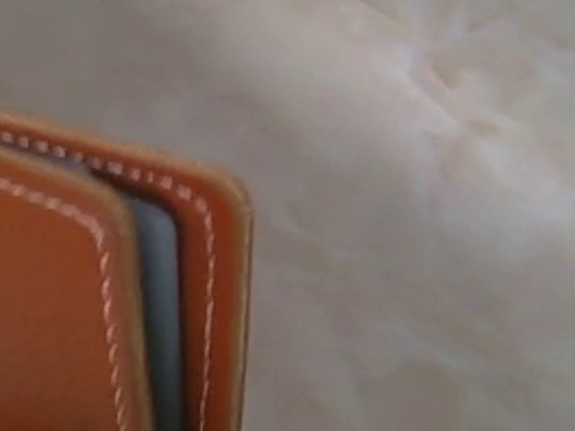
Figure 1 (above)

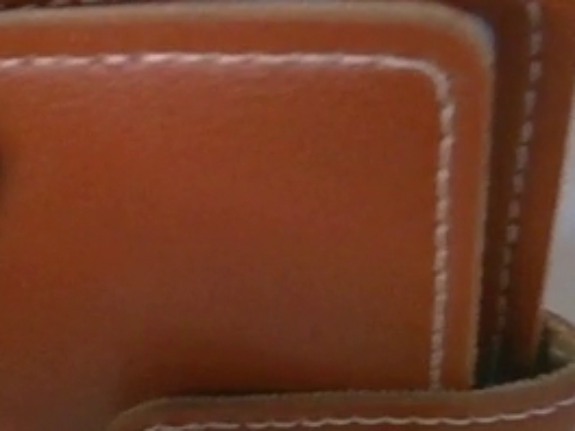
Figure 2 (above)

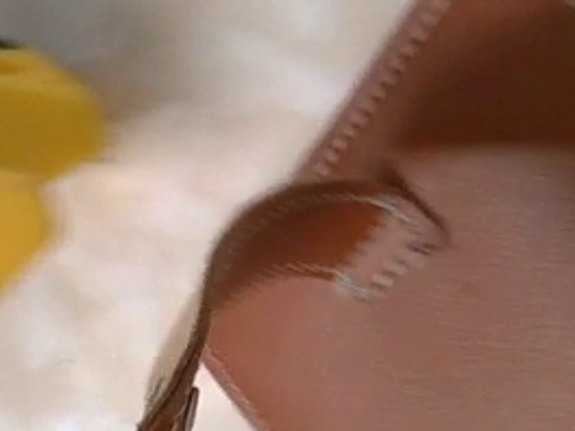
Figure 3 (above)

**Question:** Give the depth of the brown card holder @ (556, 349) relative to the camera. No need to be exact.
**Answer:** 0.13 m

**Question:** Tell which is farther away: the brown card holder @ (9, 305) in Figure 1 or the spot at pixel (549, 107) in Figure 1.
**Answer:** The spot at pixel (549, 107) in Figure 1

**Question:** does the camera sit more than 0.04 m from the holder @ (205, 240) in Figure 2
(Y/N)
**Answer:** Y

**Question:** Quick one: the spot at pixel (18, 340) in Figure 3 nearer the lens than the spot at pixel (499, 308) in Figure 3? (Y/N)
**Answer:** N

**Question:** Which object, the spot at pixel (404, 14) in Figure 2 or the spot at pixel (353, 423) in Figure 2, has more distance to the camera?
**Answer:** The spot at pixel (353, 423) in Figure 2

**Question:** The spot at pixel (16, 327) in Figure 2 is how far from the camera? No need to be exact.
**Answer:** 0.08 m

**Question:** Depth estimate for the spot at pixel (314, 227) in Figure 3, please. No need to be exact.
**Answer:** 0.15 m

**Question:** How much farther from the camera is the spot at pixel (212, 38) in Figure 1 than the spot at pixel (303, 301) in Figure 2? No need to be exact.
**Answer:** 0.18 m

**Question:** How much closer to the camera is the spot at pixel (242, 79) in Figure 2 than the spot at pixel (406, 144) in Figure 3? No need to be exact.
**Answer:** 0.07 m

